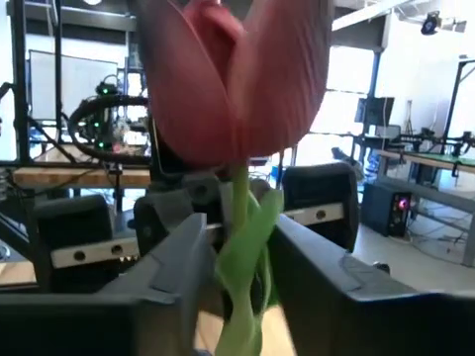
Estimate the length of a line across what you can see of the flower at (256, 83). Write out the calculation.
Actual span ≈ 5.4 cm
Opposite edges: (147, 83), (325, 83)
Apparent span = 325 - 147 = 178 px
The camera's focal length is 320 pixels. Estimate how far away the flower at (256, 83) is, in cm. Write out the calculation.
Distance from the camera = focal length × actual span / apparent span = 320 × 5.4 / 178 = 9.7 cm
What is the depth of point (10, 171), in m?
1.423
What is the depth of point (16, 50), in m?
1.474
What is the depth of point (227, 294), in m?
0.105
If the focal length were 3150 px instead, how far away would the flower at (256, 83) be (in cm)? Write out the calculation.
Distance from the camera = focal length × actual span / apparent span = 3150 × 5.4 / 178 = 95.6 cm
